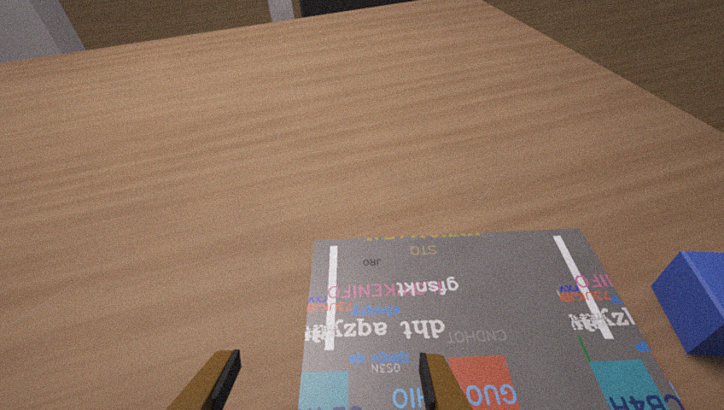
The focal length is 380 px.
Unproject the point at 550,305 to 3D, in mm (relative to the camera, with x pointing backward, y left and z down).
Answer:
(-146, -72, 39)

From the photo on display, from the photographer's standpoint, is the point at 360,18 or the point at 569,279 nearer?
the point at 569,279

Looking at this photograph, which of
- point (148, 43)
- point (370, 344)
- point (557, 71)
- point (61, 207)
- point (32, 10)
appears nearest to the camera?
point (370, 344)

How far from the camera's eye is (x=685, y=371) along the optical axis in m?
0.13

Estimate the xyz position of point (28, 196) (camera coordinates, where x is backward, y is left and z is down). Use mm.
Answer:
(-223, 197, -5)

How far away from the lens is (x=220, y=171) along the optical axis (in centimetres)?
23.1

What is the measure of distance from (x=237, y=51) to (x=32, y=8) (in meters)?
1.24

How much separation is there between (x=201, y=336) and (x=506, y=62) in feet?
1.00

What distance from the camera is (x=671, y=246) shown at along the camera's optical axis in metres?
0.17

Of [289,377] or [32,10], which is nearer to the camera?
[289,377]

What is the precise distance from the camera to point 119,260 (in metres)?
0.18

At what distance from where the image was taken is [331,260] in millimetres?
167

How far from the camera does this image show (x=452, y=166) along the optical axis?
0.732 ft

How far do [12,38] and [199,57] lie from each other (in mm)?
1279

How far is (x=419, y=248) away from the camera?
16.9 cm

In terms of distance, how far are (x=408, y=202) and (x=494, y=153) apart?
0.07m

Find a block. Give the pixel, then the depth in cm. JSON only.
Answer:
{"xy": [694, 301], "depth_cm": 13.5}

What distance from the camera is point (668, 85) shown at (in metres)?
1.83
